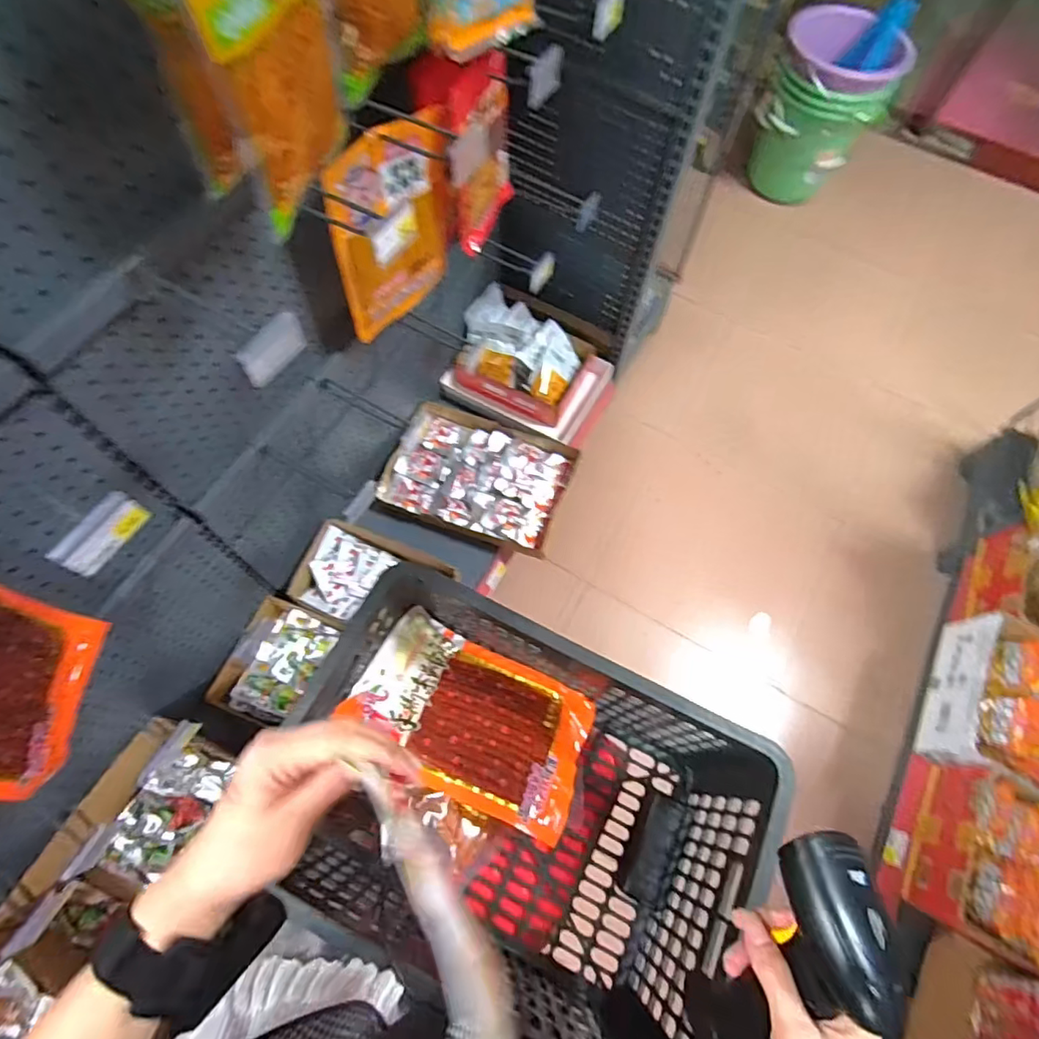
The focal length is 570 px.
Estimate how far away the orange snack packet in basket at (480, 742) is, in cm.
71.4
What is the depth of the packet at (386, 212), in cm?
79.3
